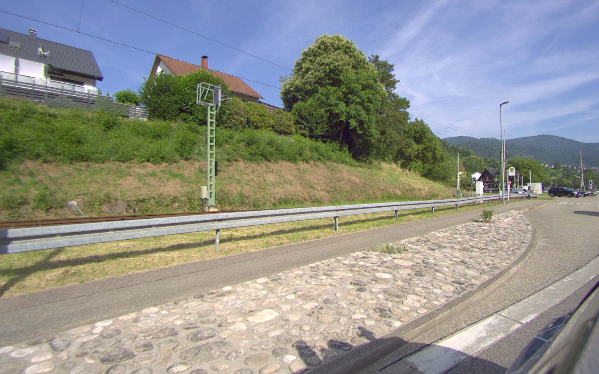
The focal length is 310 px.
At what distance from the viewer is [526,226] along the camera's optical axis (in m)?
10.7

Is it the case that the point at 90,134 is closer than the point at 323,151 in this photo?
Yes

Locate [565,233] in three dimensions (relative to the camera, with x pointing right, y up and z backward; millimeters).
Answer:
(8587, -1523, -9840)

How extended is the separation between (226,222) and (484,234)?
273 inches

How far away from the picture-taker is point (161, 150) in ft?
68.1

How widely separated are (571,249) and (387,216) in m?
5.98

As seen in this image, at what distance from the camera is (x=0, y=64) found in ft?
12.1

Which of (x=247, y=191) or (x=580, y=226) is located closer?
(x=580, y=226)

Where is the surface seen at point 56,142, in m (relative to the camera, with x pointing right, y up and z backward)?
(-13.62, 2.26, -17.62)

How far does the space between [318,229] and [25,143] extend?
1681 centimetres

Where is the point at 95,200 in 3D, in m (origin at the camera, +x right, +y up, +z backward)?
(-9.45, -0.76, -14.67)

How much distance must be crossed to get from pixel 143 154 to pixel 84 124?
440 centimetres

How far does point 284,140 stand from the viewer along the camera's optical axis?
27.0 m

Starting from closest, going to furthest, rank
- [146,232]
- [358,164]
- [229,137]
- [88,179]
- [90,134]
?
[146,232], [88,179], [90,134], [229,137], [358,164]

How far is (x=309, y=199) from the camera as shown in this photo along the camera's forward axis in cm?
2369

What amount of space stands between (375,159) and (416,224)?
102ft

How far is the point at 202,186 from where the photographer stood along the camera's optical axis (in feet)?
61.8

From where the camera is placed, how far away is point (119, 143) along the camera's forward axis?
19330mm

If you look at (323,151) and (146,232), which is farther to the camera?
(323,151)

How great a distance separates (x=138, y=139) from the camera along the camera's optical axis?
20.4 m

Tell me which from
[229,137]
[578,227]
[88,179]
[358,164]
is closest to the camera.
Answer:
[578,227]

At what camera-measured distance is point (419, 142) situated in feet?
159

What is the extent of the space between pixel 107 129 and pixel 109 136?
4.06 feet
